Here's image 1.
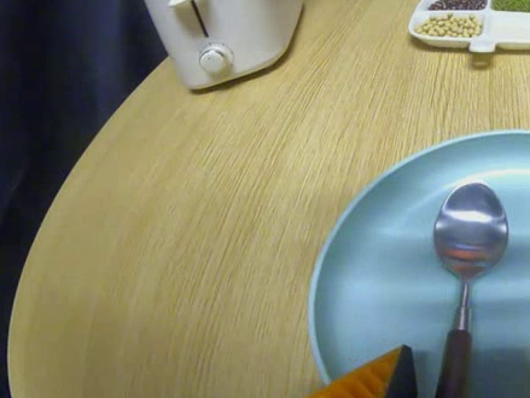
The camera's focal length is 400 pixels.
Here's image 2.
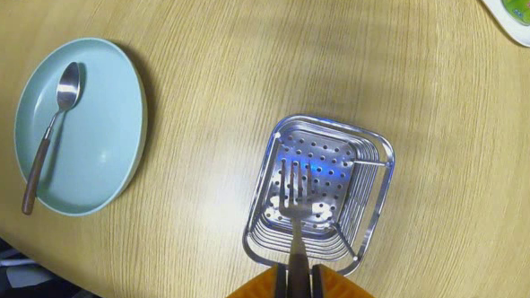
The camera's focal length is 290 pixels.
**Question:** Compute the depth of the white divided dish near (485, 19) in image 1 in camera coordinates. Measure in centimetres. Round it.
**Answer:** 31

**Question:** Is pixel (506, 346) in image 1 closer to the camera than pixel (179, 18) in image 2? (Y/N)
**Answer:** Y

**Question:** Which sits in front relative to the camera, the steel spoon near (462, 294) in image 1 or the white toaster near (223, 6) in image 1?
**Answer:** steel spoon

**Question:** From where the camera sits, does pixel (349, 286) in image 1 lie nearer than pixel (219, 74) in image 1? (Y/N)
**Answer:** Y

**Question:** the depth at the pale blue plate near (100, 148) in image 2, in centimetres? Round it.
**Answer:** 29

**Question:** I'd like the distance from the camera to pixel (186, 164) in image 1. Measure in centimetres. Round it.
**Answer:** 35

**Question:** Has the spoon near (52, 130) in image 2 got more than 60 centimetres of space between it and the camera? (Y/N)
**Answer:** N

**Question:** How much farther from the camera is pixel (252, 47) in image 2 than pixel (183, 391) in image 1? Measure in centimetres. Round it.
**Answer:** 7

